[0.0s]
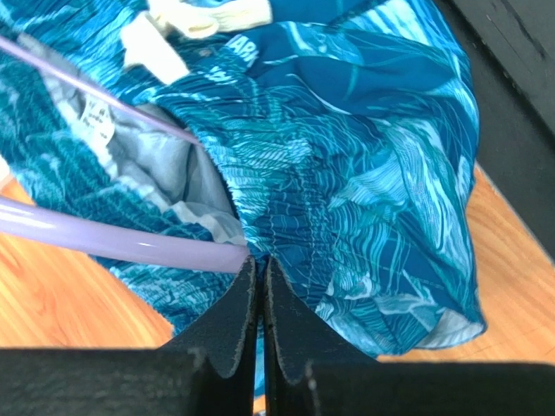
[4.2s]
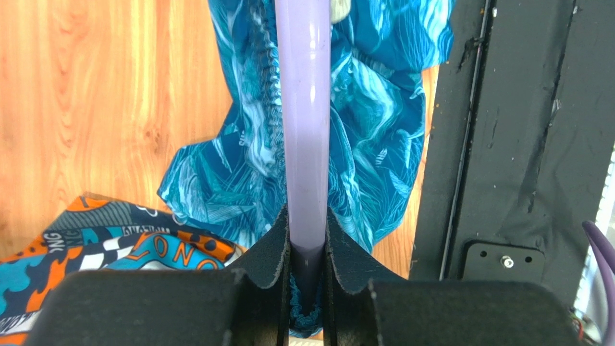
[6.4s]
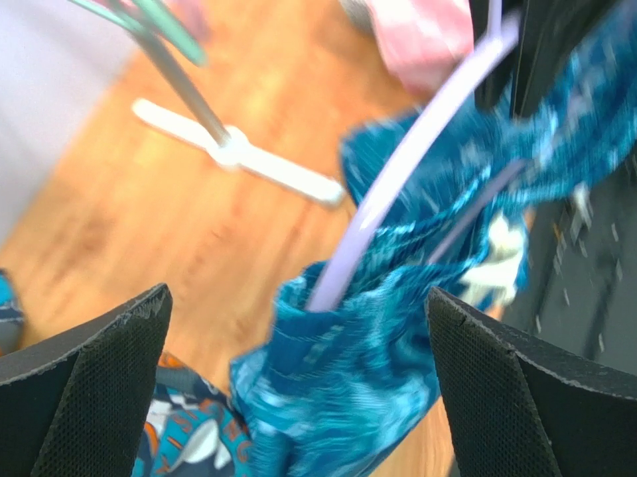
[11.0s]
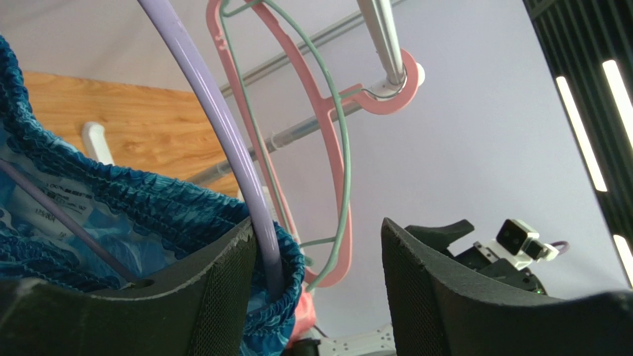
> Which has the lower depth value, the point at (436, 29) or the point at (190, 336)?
The point at (190, 336).
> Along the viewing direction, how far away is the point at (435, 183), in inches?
37.0 inches.
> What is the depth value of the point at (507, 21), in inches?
32.5 inches.
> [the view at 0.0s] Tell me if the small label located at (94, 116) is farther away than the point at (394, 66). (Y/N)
Y.
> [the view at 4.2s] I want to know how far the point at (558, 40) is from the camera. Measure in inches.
10.3 inches.
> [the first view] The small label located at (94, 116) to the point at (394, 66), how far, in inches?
6.5 inches.
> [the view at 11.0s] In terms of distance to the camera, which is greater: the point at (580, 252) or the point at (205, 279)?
The point at (580, 252).
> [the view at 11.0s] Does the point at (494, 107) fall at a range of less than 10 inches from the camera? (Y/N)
N.
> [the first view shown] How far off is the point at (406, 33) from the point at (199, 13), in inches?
3.9 inches.
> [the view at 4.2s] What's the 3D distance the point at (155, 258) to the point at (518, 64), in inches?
14.0 inches.
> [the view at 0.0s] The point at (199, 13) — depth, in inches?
8.5 inches.
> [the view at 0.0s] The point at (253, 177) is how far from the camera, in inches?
6.3 inches.
